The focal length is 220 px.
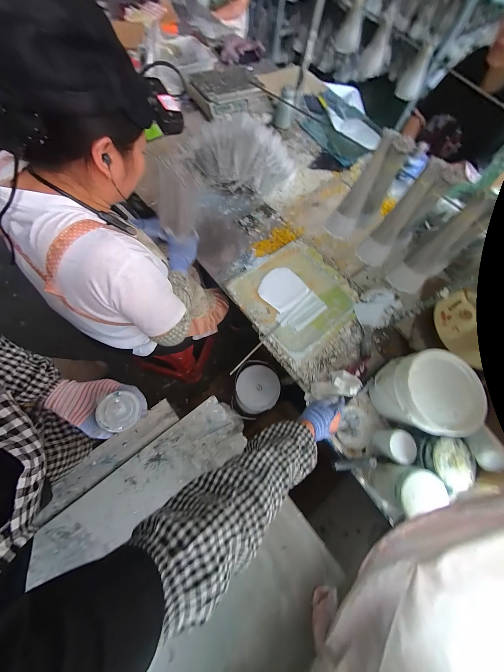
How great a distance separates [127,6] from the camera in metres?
1.071

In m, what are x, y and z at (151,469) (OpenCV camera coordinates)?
(-0.256, 0.339, 0.564)

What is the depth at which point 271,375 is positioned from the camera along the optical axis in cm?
100.1

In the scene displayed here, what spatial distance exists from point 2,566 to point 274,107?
162.1 cm

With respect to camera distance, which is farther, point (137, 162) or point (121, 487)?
point (121, 487)

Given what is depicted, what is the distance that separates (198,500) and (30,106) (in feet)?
1.833

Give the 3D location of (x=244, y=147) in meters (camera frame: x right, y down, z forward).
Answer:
(-0.029, -0.725, 0.853)

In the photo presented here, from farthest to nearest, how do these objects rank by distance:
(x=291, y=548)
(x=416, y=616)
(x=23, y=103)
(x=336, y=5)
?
(x=336, y=5), (x=291, y=548), (x=416, y=616), (x=23, y=103)

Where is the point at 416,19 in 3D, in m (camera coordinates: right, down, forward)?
(1.027, -1.973, 1.384)

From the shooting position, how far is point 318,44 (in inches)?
66.50

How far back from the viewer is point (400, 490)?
50.2 centimetres

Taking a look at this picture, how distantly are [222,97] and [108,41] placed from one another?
86.1 cm

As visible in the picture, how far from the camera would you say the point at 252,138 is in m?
0.837

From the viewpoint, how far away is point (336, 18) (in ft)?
5.246

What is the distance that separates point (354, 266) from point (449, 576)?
0.847 metres

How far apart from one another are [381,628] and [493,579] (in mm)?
216

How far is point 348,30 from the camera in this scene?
28.56 inches

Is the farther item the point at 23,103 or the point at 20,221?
the point at 20,221

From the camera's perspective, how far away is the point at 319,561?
52.4cm

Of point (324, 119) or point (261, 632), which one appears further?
point (324, 119)

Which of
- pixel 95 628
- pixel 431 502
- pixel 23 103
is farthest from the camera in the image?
pixel 431 502

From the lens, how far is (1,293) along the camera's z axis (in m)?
1.289

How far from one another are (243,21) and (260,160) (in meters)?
1.265
